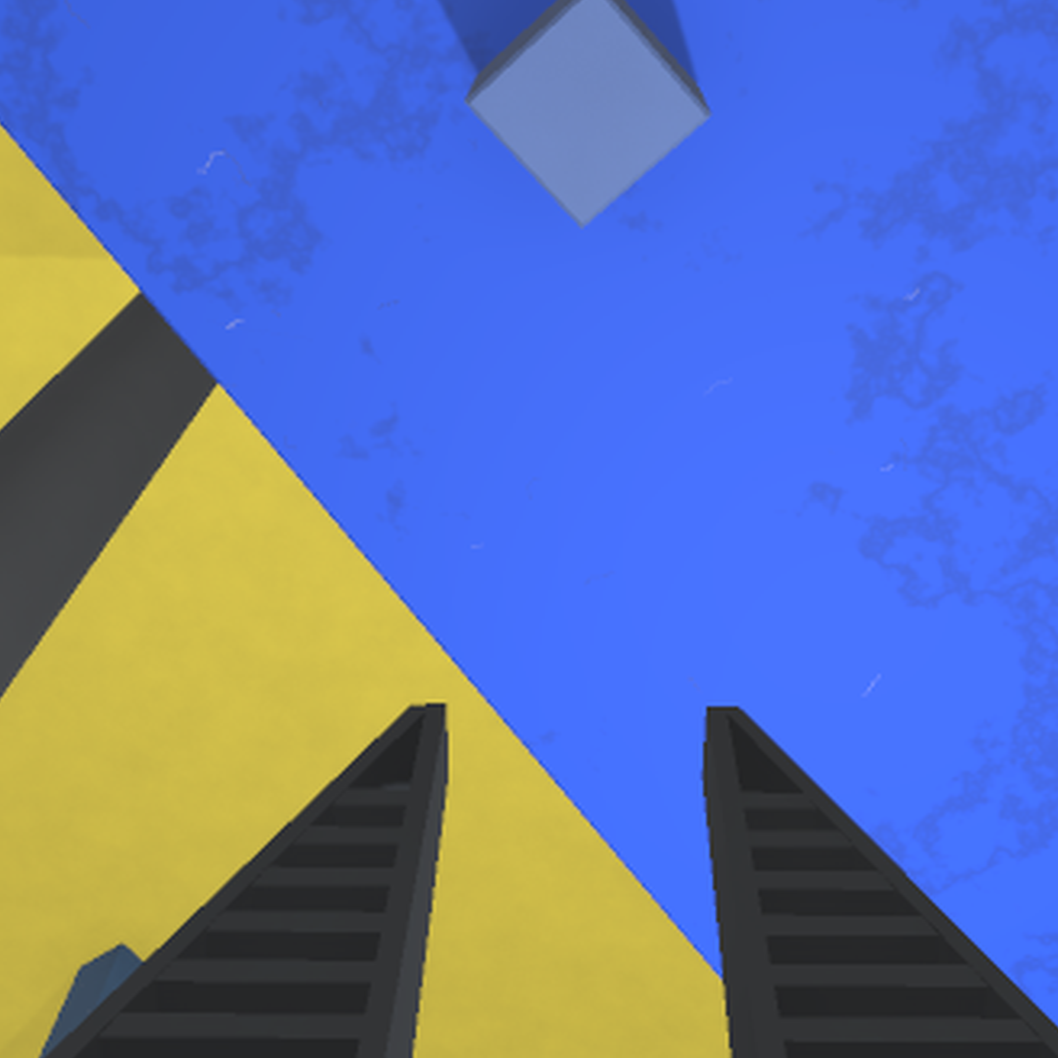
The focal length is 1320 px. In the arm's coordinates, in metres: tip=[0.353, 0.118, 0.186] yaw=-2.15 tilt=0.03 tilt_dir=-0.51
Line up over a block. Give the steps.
Block: at (588, 98)
Where the gripper would land: (585, 141)
Offset right in the picture ~ 0.000 m
Offset up in the picture ~ 0.012 m
Picture right, in the arm's axes = (cos(yaw), sin(yaw)) = (cos(-2.15), sin(-2.15)) = (-0.547, -0.837)
Picture up, in the arm's axes = (-sin(yaw), cos(yaw)) = (0.837, -0.547)
Move = offset right * picture right + offset up * picture up = 0.000 * (-0.547, -0.837) + 0.012 * (0.837, -0.547) = (0.010, -0.007) m
Target = tip + move = (0.353, 0.118) + (0.010, -0.007) = (0.363, 0.111) m
Distance to move = sqrt(0.010**2 + (-0.007)**2) = 0.012 m
Lined up to begin with (within 0.02 m)? 0.012 < 0.02, so yes
